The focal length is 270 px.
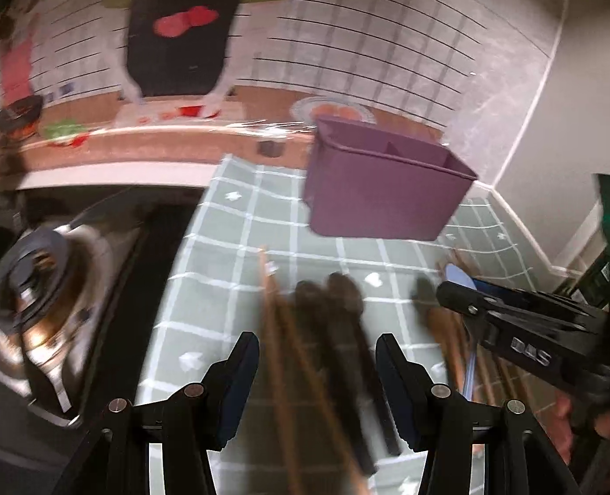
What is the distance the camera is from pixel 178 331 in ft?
0.596

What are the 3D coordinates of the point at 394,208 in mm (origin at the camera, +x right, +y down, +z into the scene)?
(95, -43, 277)

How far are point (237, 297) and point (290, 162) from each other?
226 millimetres

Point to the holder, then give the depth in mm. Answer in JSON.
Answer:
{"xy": [381, 199], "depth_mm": 265}

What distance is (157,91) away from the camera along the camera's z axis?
292 mm

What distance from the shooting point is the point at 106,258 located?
0.207m

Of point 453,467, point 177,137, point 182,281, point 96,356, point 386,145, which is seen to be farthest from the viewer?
point 177,137

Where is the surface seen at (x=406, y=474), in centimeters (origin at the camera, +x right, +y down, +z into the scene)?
(7.2, 16.1, 13.2)

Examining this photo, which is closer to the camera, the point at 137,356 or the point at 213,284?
the point at 137,356

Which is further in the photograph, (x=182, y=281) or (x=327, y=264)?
(x=327, y=264)

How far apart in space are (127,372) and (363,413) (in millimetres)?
178

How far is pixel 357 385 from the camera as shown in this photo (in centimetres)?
18.3

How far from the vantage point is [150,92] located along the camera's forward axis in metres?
0.291

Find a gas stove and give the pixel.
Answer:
(38, 287)

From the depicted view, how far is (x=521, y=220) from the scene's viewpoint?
1.093 feet

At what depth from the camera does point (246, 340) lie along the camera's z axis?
0.386 ft

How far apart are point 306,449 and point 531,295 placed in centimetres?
20.2

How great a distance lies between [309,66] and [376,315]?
0.304 metres

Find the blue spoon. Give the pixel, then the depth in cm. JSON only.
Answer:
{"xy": [458, 274], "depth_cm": 18.7}

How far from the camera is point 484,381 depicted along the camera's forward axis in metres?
0.194
